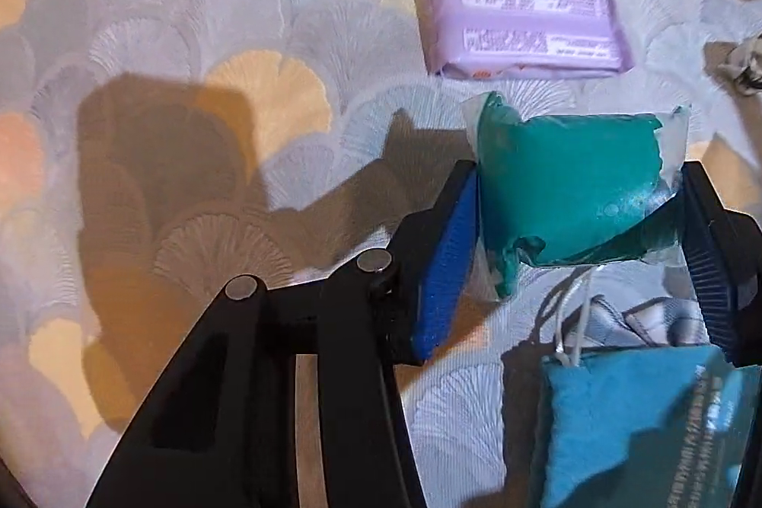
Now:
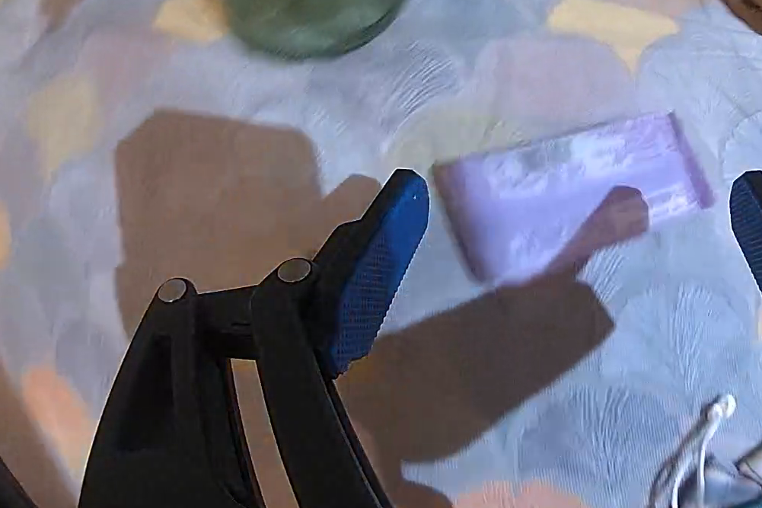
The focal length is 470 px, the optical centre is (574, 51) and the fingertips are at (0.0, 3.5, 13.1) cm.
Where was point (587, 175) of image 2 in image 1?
[535, 8]
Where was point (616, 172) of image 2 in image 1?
[558, 13]
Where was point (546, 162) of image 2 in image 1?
out of view
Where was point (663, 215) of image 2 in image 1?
[588, 56]
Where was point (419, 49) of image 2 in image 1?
out of view
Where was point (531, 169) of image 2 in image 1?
out of view
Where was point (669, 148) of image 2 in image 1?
[603, 12]
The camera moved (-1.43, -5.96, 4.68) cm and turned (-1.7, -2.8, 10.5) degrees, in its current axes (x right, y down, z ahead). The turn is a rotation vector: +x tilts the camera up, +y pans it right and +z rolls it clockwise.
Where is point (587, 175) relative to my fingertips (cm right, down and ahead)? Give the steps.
Match in image 1: (535, 8)
Lens distortion: small
Without the rotation = (535, 8) rotated by (1.7, 2.8, -10.5) degrees = (549, 0)
Disparity in y = 0 - 175 = -175 px
Pixels from centre = 0 - 51 = -51 px
Depth = (focal length * move down - pixels from centre * move ahead) / disparity = (470 * (-5.96) - (-51) * 4.68) / (-175) = (-2801.2 - (-238.68)) / (-175) = -2562.52 / (-175) = 14.6 cm
Right of the camera = (x - centre x) * depth / focal length = (587 - 574) * 14.6 / 470 = 0.4 cm
Down from the camera = (y - centre y) * depth / focal length = (175 - 51) * 14.6 / 470 = 3.9 cm
Offset = (right, down, depth) - fingertips = (0.4, 3.9, 14.6) - (0.0, 3.5, 13.1) = (0.4, 0.4, 1.5) cm
Between the fingers? maybe
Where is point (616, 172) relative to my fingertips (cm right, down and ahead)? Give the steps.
Match in image 1: (558, 13)
Lens distortion: small
Without the rotation = (558, 13) rotated by (1.7, 2.8, -10.5) degrees = (573, 1)
Disparity in y = 1 - 172 = -171 px
Pixels from centre = 1 - 51 = -50 px
Depth = (focal length * move down - pixels from centre * move ahead) / disparity = (470 * (-5.96) - (-50) * 4.68) / (-171) = (-2801.2 - (-234)) / (-171) = -2567.2 / (-171) = 15.0 cm
Right of the camera ~ 1.4 cm
Down from the camera ~ 4.0 cm
Offset = (right, down, depth) - fingertips = (1.4, 4.0, 15.0) - (0.0, 3.5, 13.1) = (1.4, 0.5, 1.9) cm
Between the fingers? no
